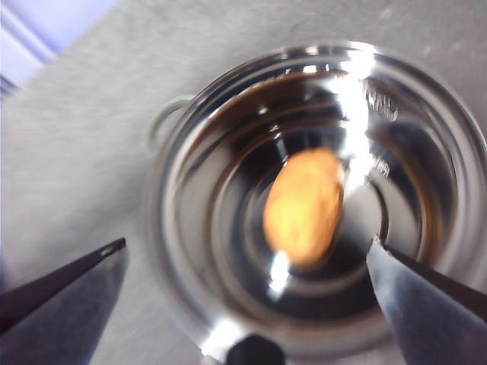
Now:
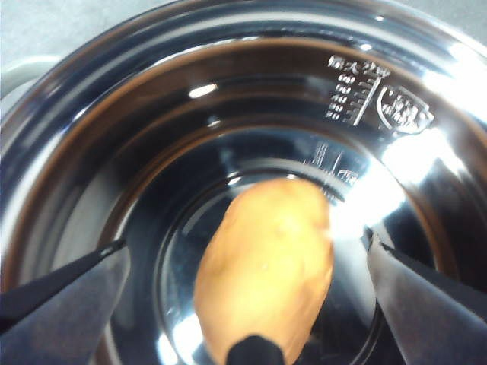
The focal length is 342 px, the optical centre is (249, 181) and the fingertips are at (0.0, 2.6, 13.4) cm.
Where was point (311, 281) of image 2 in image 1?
[325, 201]
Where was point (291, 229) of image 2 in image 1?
[314, 175]
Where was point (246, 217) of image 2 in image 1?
[290, 171]
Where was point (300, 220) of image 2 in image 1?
[318, 171]
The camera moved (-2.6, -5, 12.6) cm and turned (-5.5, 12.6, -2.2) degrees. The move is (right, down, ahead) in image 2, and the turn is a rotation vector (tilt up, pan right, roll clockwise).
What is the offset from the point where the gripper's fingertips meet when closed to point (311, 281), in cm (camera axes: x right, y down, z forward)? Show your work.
Match in image 1: (325, 201)
Lens distortion: small
With the camera's turn undone = (325, 201) rotated by (5.5, -12.6, 2.2) degrees = (248, 169)
Disparity in y = 169 − 281 = -112 px
Pixels from centre = 169 − 181 = -12 px
Depth = (focal length × move down − pixels from centre × move ahead) / disparity = (342 × (-5) − (-12) × 12.6) / (-112) = (-1710 − (-151.2)) / (-112) = -1558.8 / (-112) = 13.9 cm
Right of the camera = (x − centre x) × depth / focal length = (311 − 249) × 13.9 / 342 = 2.5 cm
Down from the camera = (y − centre y) × depth / focal length = (281 − 181) × 13.9 / 342 = 4.1 cm
From the fingertips = (right, down, depth) − fingertips = (2.5, 4.1, 13.9) − (0.0, 2.6, 13.4) = (2.5, 1.5, 0.5) cm
Between the fingers? maybe
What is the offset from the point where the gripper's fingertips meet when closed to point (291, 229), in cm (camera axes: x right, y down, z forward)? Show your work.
Match in image 1: (314, 175)
Lens distortion: small
With the camera's turn undone = (314, 175) rotated by (5.5, -12.6, 2.2) degrees = (239, 143)
Disparity in y = 143 − 229 = -86 px
Pixels from centre = 143 − 181 = -38 px
Depth = (focal length × move down − pixels from centre × move ahead) / disparity = (342 × (-5) − (-38) × 12.6) / (-86) = (-1710 − (-478.8)) / (-86) = -1231.2 / (-86) = 14.3 cm
Right of the camera = (x − centre x) × depth / focal length = (291 − 249) × 14.3 / 342 = 1.8 cm
Down from the camera = (y − centre y) × depth / focal length = (229 − 181) × 14.3 / 342 = 2.0 cm
From the fingertips = (right, down, depth) − fingertips = (1.8, 2.0, 14.3) − (0.0, 2.6, 13.4) = (1.8, -0.6, 0.9) cm
Between the fingers? maybe
